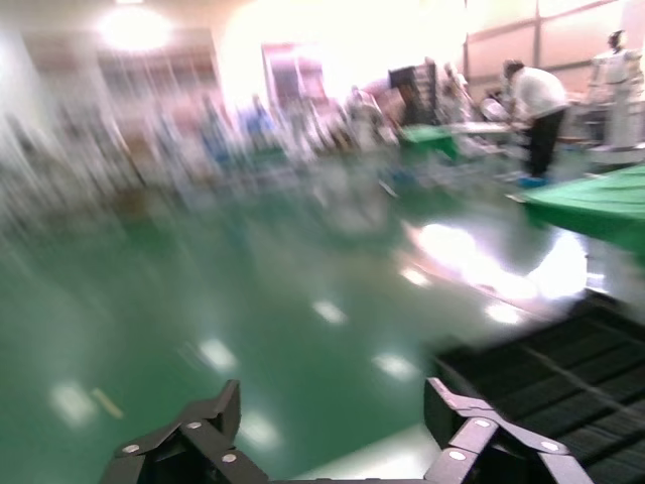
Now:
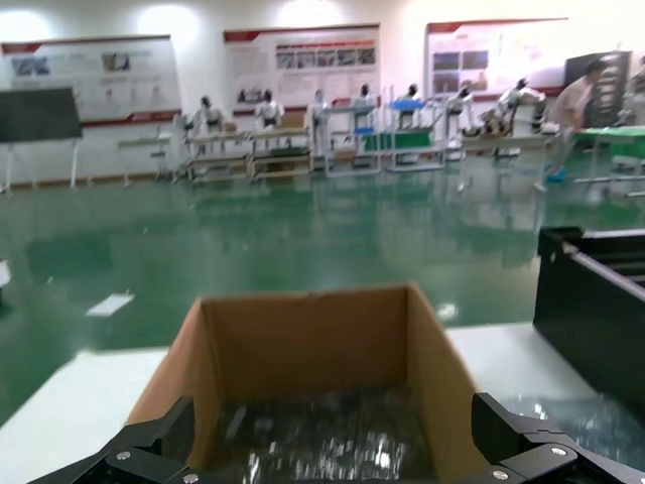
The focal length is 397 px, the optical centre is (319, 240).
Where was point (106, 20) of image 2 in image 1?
out of view
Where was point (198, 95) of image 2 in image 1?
[13, 132]
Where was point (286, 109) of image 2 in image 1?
[126, 137]
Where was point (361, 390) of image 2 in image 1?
out of view
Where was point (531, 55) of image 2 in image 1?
[360, 67]
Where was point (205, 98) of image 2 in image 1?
[22, 134]
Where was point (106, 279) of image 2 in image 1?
out of view
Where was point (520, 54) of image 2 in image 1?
[351, 67]
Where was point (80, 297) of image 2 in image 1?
out of view
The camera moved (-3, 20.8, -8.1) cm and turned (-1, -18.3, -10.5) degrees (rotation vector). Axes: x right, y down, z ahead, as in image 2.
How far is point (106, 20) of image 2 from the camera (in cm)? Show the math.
Same point in image 1: out of view, so can't triangulate
Depth by eye ≈ 611.2 cm
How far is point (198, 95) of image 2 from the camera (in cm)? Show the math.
Same point in image 1: (13, 132)
Lens distortion: small
Without the rotation = (13, 132) rotated by (1, 18.3, 10.5) degrees = (198, 106)
Disparity in y = 106 - 95 = 11 px
Pixels from centre = 106 - 240 = -134 px
Depth = (focal length * move down - pixels from centre * move ahead) / disparity = (397 * 20.8 - (-134) * (-8.1)) / 11 = (8257.6 - 1085.4) / 11 = 7172.2 / 11 = 652.0 cm
